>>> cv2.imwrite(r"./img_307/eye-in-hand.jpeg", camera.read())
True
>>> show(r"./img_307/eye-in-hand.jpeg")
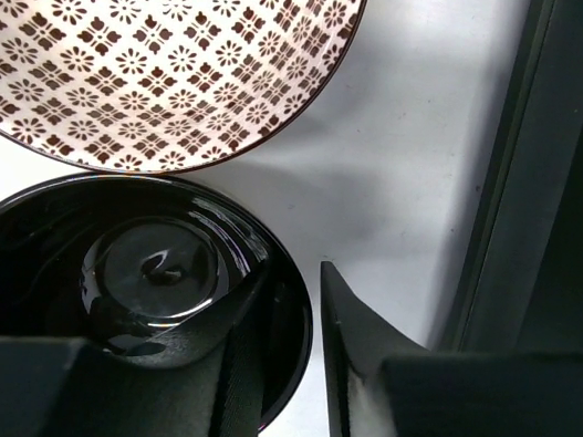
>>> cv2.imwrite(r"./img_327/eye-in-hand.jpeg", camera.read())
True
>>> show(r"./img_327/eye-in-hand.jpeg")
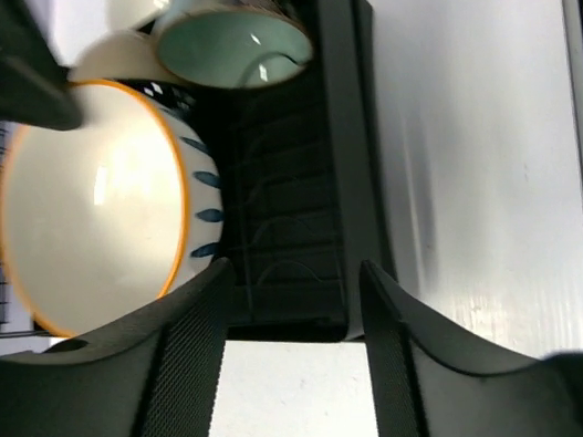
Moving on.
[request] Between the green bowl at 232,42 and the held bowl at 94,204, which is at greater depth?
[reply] The green bowl.
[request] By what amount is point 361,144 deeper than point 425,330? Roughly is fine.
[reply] 22 cm.
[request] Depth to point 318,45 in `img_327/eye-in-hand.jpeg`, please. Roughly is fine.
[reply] 32 cm.
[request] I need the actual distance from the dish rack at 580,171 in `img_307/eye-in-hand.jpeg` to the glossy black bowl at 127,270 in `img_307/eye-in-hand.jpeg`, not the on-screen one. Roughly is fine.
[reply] 17 cm.
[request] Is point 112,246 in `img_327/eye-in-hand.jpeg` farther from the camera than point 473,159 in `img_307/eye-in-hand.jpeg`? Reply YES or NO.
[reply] YES.
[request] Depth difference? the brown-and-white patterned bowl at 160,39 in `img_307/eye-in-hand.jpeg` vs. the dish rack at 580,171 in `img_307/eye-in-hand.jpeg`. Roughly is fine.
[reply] 2 cm.
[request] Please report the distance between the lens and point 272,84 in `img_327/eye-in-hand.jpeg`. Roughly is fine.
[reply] 40 cm.
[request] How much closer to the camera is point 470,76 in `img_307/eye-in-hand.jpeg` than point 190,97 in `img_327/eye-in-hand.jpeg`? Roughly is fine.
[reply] 23 cm.
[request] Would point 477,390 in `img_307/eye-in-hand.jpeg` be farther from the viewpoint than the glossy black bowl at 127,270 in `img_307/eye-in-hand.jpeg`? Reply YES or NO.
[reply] NO.
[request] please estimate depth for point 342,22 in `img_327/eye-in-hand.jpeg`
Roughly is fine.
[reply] 31 cm.
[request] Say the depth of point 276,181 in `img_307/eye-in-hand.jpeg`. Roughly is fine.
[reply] 18 cm.
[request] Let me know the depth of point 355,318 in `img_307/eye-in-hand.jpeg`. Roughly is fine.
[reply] 10 cm.
